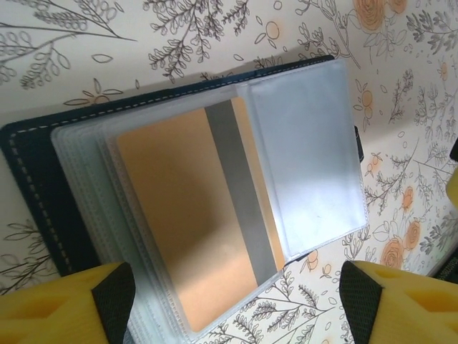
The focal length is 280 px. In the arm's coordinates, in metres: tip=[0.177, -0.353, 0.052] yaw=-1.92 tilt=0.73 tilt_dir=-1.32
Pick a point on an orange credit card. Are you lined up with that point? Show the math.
Orange credit card: at (179, 222)
Where the gripper would land if lowered vertically: (199, 253)
Error right in the image ≈ -0.009 m
Error up in the image ≈ 0.015 m
Image right, in the arm's axes = (cos(yaw), sin(yaw)) = (cos(-1.92), sin(-1.92)) = (-0.342, -0.940)
Image up, in the arm's axes = (-sin(yaw), cos(yaw)) = (0.940, -0.342)
Move = error right × image right + error up × image up = -0.009 × (-0.342, -0.940) + 0.015 × (0.940, -0.342) = (0.017, 0.003) m
New position = tip + move = (0.177, -0.353) + (0.017, 0.003) = (0.194, -0.350) m
Distance to move = √(0.017² + 0.003²) = 0.017 m
Lined up (within 0.02 m)? 0.017 < 0.02, so yes
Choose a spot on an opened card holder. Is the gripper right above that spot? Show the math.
Opened card holder: at (32, 186)
Where the gripper would land if lowered vertically: (199, 253)
Error right in the image ≈ -0.054 m
Error up in the image ≈ 0.031 m
Image right, in the arm's axes = (cos(yaw), sin(yaw)) = (cos(-1.92), sin(-1.92)) = (-0.342, -0.940)
Image up, in the arm's axes = (-sin(yaw), cos(yaw)) = (0.940, -0.342)
Move = error right × image right + error up × image up = -0.054 × (-0.342, -0.940) + 0.031 × (0.940, -0.342) = (0.048, 0.040) m
New position = tip + move = (0.177, -0.353) + (0.048, 0.040) = (0.225, -0.313) m
Distance to move = √(0.048² + 0.040²) = 0.062 m
Lined up (within 0.02 m)? 0.062 ≥ 0.02, so no
